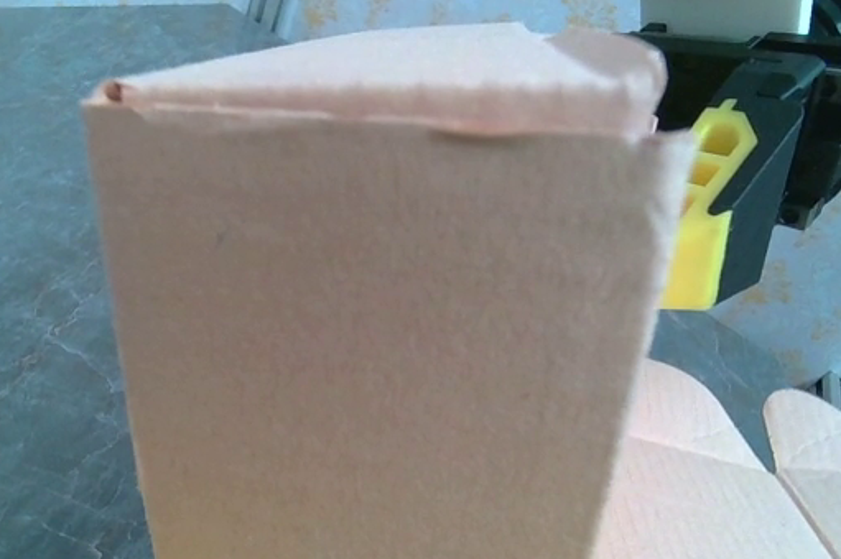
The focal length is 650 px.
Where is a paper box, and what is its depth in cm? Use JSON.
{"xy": [389, 244], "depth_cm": 4.5}
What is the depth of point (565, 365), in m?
0.047
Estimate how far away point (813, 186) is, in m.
0.207
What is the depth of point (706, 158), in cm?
18.2
